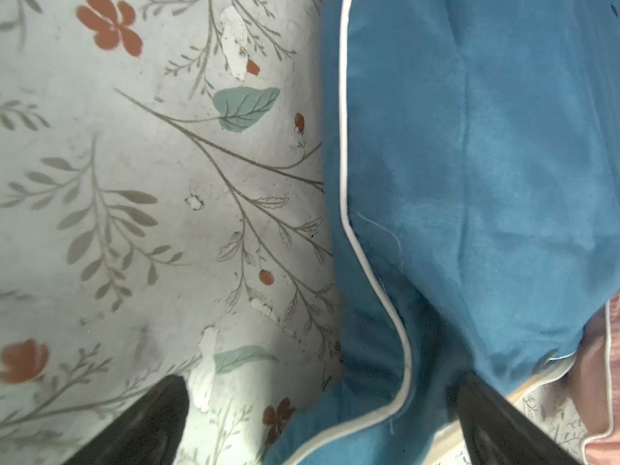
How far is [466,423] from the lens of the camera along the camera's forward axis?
0.09 m

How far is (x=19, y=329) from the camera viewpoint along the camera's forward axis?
3.64 inches

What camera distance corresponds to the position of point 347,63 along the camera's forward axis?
0.351ft

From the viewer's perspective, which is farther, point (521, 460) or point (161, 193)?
point (161, 193)

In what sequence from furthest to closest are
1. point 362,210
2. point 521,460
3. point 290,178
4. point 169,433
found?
point 290,178, point 362,210, point 169,433, point 521,460

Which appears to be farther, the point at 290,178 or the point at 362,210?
the point at 290,178

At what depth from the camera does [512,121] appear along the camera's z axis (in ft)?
0.35

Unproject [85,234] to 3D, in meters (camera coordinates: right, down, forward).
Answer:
(-0.072, 0.000, 0.100)

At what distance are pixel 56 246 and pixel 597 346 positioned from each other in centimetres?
45.0

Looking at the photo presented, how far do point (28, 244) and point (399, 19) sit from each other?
0.463 ft

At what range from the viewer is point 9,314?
9.1cm

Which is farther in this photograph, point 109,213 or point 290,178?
point 290,178

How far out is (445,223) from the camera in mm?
99

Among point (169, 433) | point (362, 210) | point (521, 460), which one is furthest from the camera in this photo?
point (362, 210)

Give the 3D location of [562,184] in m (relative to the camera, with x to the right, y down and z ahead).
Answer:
(0.114, -0.020, 0.119)

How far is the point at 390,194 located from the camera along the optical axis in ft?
0.33

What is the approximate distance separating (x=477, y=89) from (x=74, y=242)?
0.485 feet

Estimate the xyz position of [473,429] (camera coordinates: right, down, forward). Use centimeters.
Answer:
(5.0, 5.6, 8.4)

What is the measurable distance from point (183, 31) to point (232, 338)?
0.376 ft

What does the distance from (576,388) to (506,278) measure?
1.126ft

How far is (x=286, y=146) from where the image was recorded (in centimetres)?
13.5

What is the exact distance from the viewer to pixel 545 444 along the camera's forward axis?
59mm

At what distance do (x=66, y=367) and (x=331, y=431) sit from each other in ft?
0.29
